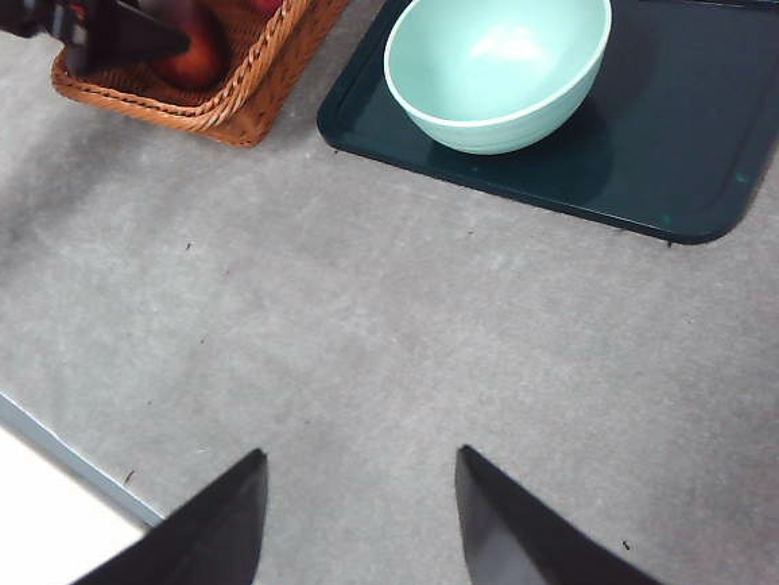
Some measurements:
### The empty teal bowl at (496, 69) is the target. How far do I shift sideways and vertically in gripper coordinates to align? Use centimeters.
right: 9, then up: 8

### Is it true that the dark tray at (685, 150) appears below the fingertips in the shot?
no

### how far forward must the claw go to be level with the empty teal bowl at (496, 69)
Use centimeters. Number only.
31

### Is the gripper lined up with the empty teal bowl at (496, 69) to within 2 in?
no

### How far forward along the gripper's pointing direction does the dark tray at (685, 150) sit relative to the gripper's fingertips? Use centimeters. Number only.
23

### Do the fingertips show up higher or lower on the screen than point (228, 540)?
higher

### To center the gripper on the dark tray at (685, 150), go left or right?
right

